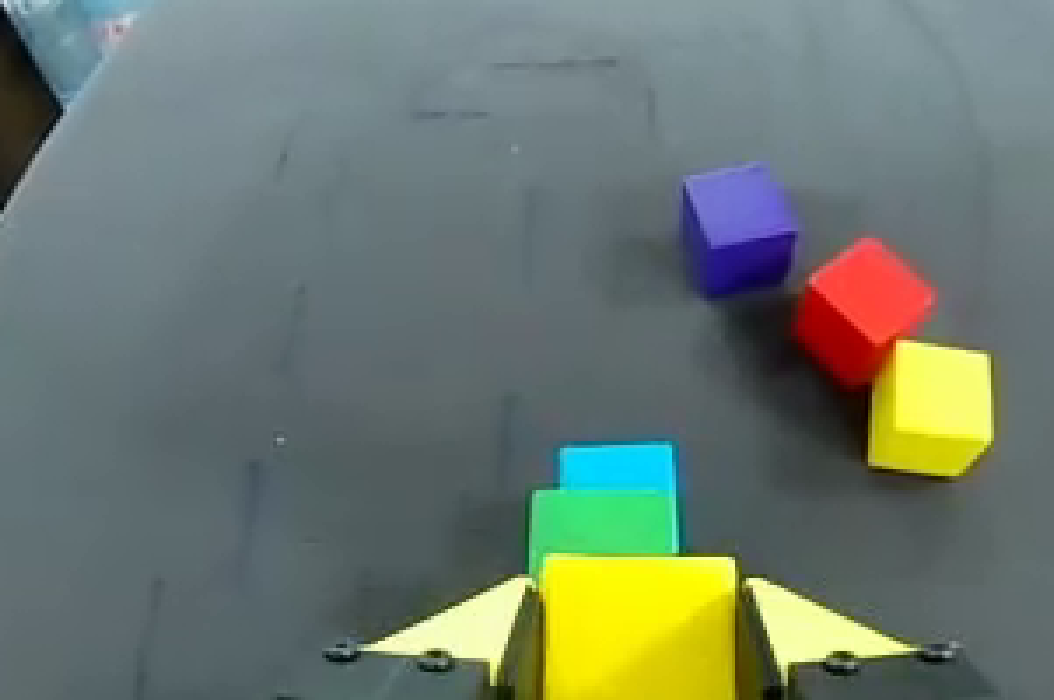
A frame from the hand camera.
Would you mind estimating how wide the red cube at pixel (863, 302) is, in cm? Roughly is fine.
4
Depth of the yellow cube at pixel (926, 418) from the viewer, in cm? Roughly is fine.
19
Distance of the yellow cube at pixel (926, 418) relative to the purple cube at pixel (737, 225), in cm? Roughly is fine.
8
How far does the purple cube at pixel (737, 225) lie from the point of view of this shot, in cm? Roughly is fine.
23
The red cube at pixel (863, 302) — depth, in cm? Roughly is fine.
22
